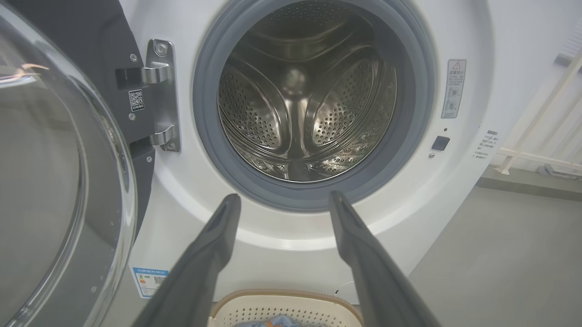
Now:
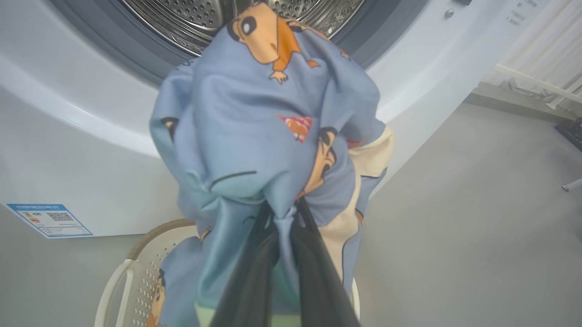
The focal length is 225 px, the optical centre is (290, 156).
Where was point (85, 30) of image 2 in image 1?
[224, 174]
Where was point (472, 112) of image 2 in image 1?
[510, 199]
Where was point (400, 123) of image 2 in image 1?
[412, 223]
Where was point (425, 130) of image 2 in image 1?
[435, 227]
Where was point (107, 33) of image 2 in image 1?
[234, 175]
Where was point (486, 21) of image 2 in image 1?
[457, 159]
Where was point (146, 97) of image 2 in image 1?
[243, 205]
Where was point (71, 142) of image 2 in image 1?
[195, 230]
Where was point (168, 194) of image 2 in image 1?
[238, 269]
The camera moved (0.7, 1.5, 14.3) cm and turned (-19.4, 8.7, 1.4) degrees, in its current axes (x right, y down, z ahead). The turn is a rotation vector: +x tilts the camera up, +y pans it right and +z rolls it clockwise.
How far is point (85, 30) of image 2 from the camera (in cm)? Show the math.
Same point in image 1: (224, 174)
Lens distortion: too large to triangulate
Depth ≈ 15.8 cm
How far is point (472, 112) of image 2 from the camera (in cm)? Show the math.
Same point in image 1: (510, 199)
Lens distortion: too large to triangulate
Depth ≈ 116.2 cm
